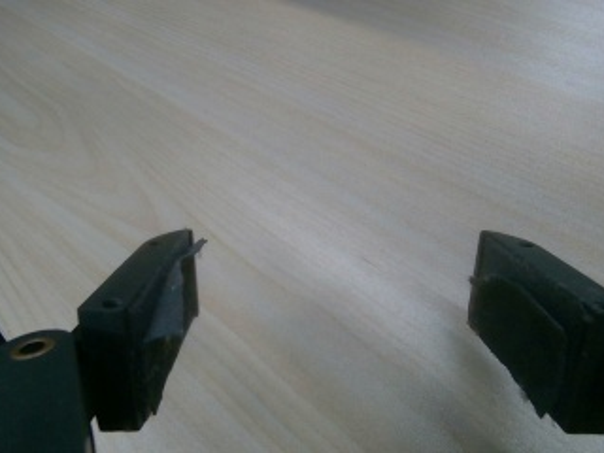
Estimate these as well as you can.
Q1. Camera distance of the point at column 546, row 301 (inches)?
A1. Roughly 2.7 inches.

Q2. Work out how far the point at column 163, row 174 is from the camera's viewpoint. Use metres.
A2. It's 0.169 metres away.

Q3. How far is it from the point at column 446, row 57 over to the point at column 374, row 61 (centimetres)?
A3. The distance is about 2.9 centimetres.

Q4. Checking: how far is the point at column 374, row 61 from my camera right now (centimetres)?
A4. Roughly 17.7 centimetres.

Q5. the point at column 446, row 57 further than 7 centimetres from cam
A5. yep

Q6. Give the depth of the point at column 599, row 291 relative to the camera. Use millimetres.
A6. I'd say 66 millimetres.

